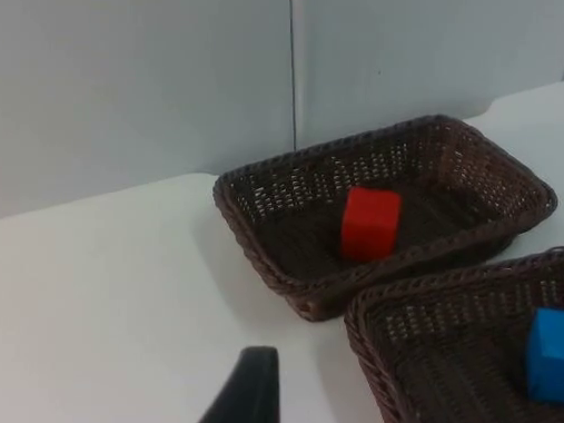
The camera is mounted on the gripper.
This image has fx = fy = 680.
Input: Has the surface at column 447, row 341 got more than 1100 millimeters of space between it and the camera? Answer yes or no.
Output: No
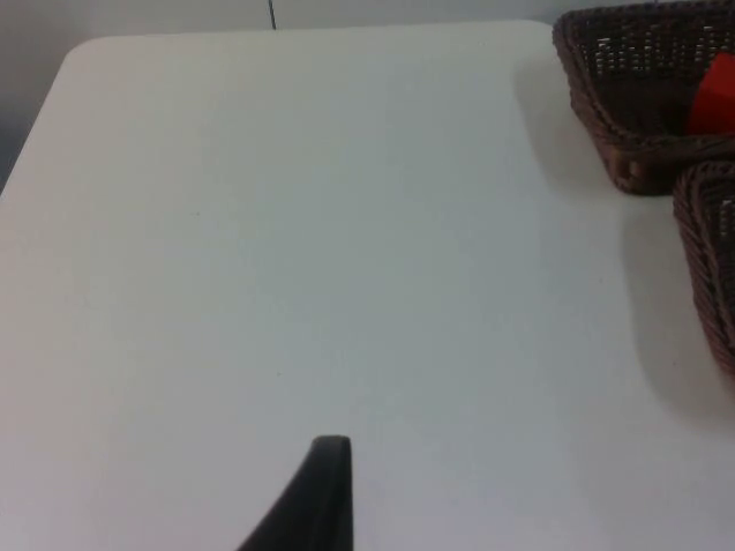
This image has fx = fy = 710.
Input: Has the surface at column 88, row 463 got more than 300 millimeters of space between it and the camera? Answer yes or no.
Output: Yes
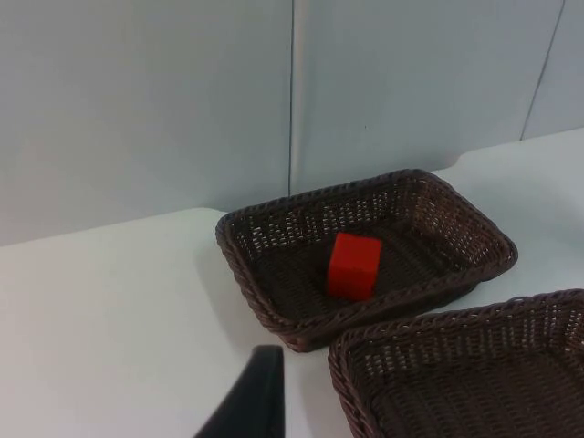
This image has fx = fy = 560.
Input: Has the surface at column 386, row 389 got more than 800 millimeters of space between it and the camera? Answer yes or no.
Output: No
